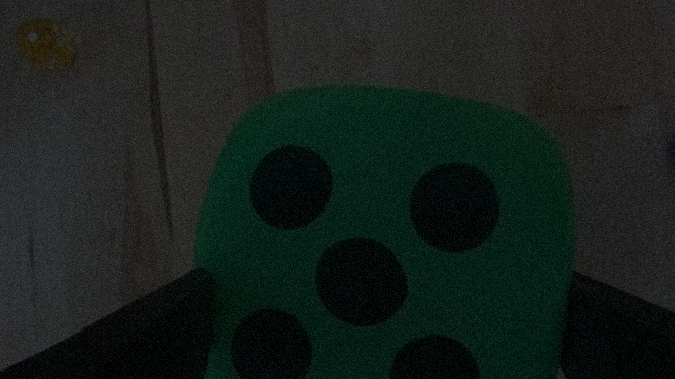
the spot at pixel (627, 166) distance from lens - 0.171 metres
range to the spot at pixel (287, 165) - 0.102 metres
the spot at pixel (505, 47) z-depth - 0.177 metres
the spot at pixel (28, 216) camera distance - 0.190 metres
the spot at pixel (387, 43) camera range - 0.182 metres
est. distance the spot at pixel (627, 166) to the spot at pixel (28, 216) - 0.217 metres
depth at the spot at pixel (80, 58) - 0.192 metres
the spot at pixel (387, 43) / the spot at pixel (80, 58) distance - 0.116 metres
